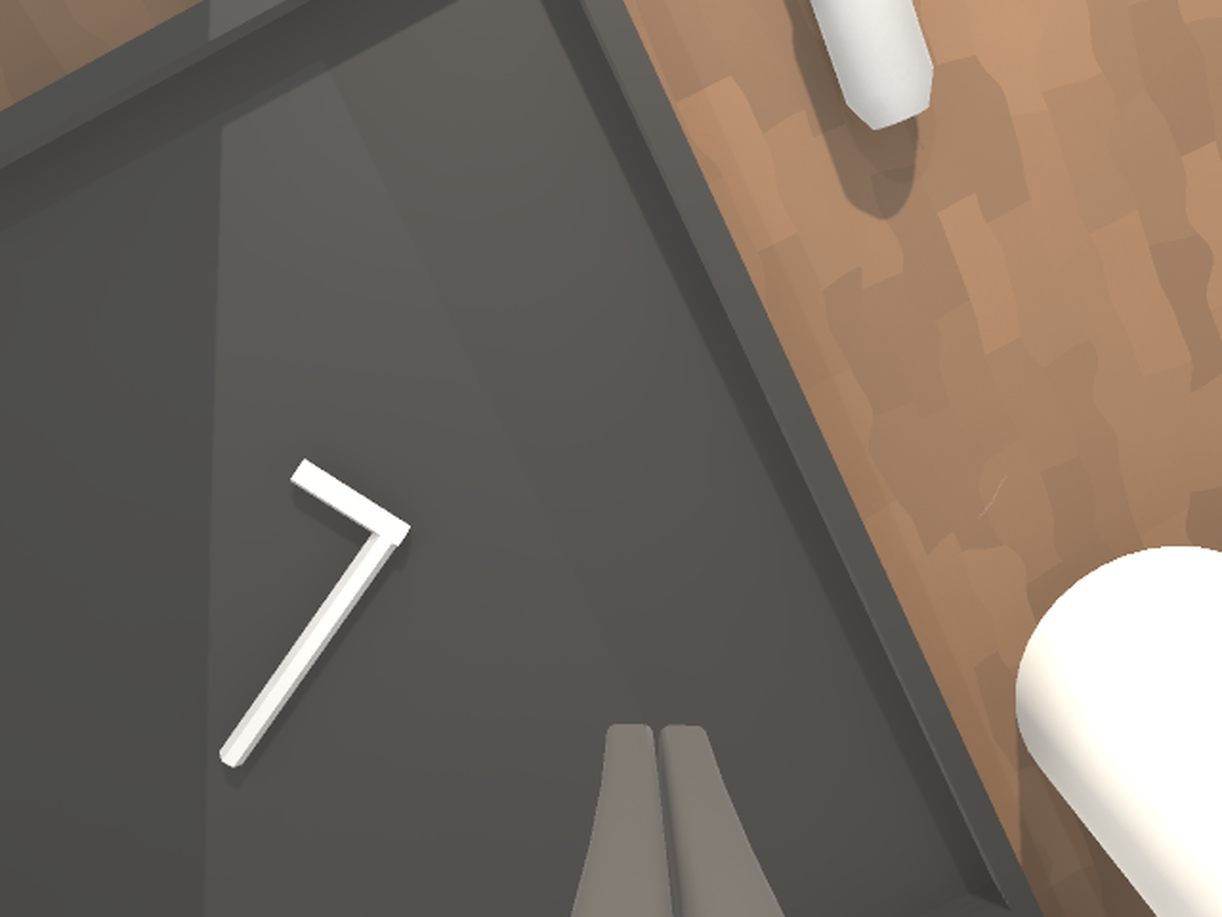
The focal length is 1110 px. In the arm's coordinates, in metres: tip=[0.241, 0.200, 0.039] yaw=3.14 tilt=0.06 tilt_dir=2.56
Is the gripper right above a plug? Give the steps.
Plug: at (877, 58)
Spot straight below the gripper: (607, 492)
Gap right in the picture ≈ 0.051 m
Gap up in the picture ≈ 0.097 m
Picture right, in the arm's axes = (cos(yaw), sin(yaw)) = (cos(3.14), sin(3.14)) = (-1.000, 0.002)
Picture up, in the arm's axes = (-sin(yaw), cos(yaw)) = (-0.002, -1.000)
Move = gap right * picture right + gap up * picture up = 0.051 * (-1.000, 0.002) + 0.097 * (-0.002, -1.000) = (-0.051, -0.097) m
New position = tip + move = (0.241, 0.200) + (-0.051, -0.097) = (0.190, 0.103) m
Length of the move = sqrt((-0.051)^2 + (-0.097)^2) = 0.110 m
Lined up (within 0.02 m)? 0.110 >= 0.02, so no
